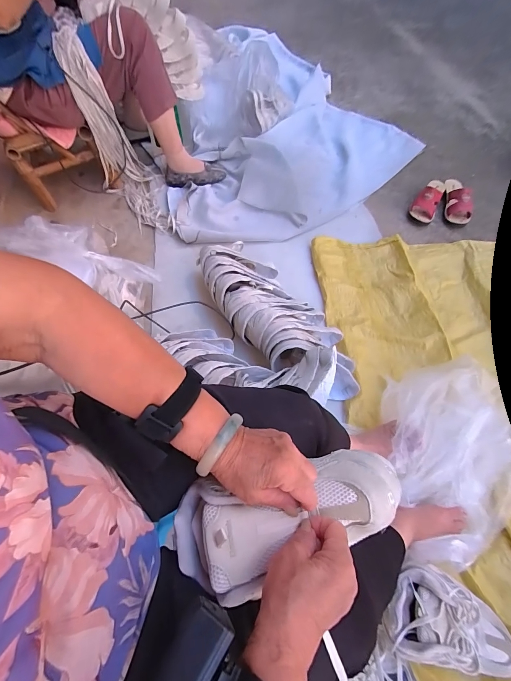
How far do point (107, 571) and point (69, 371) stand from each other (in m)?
0.17

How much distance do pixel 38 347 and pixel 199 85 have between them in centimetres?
125.7

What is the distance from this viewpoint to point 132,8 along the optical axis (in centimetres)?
86.3

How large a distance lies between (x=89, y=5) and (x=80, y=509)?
4.356 ft

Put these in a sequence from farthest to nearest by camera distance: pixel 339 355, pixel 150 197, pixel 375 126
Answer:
1. pixel 375 126
2. pixel 150 197
3. pixel 339 355

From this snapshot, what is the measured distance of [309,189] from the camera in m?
1.17

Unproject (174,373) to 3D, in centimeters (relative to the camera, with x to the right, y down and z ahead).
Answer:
(-7.3, 2.9, 27.5)

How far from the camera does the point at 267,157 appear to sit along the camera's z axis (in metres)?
1.21

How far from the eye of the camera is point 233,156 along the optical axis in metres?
1.21

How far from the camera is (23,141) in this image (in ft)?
3.11

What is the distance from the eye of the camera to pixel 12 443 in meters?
0.19

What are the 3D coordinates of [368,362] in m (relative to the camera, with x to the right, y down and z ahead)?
(0.300, 0.059, 0.803)

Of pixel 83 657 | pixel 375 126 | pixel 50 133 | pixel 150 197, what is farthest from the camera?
pixel 375 126

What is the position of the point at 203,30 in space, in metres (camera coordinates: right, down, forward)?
(-0.242, -1.454, 1.446)

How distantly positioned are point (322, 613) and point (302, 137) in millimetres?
1491

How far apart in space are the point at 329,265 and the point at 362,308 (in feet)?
0.57

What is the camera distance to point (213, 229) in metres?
1.04

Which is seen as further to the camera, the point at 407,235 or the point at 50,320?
the point at 407,235

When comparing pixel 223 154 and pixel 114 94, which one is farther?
pixel 223 154

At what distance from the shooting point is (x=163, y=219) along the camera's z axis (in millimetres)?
1072

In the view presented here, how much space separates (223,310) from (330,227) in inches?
21.15

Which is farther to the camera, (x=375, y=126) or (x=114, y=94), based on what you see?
(x=375, y=126)

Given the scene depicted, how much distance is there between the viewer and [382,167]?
1.23 meters
